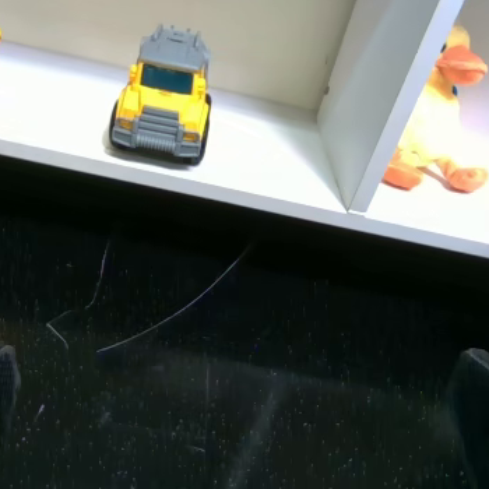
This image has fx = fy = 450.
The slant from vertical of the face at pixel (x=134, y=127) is 11°.
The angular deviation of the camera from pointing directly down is 55°.
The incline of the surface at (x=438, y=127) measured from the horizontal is 63°.
